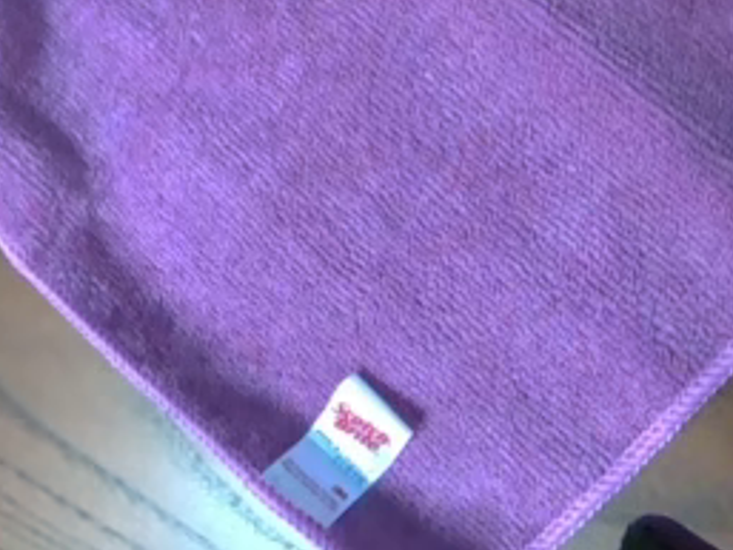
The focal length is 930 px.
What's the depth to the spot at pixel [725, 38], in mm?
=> 203 mm
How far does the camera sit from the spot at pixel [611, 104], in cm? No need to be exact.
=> 21 cm
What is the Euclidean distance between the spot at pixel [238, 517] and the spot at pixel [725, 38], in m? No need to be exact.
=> 0.17 m
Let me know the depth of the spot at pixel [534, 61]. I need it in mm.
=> 214 mm
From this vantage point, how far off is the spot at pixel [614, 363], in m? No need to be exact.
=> 0.21 m
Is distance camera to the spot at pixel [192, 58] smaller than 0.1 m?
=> No
